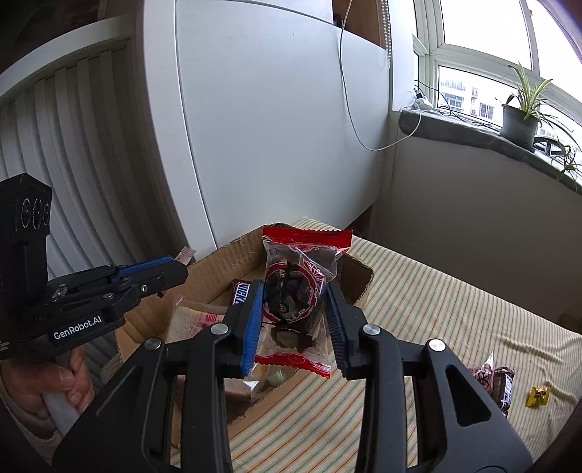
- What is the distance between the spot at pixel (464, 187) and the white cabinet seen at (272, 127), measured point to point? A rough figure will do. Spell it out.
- twenty-three inches
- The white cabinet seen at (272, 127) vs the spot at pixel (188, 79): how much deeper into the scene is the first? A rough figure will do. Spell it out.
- five inches
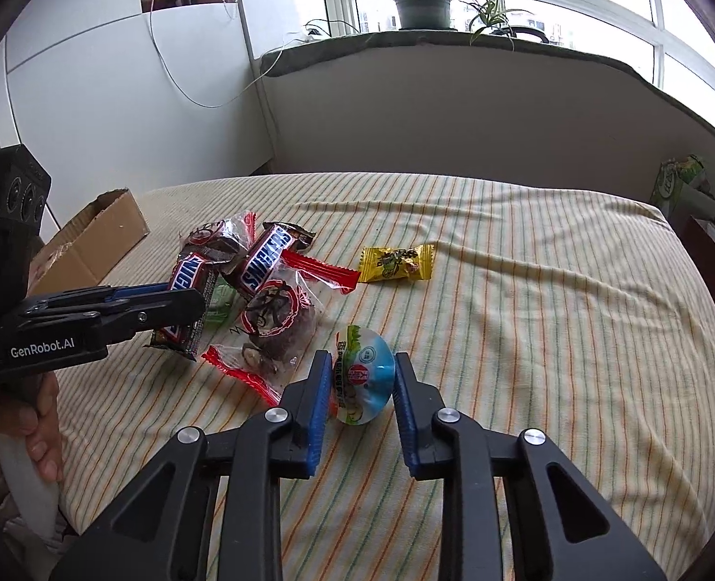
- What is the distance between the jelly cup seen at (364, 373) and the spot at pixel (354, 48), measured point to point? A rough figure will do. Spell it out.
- twenty-seven inches
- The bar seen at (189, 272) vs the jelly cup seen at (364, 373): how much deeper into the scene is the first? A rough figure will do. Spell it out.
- two inches
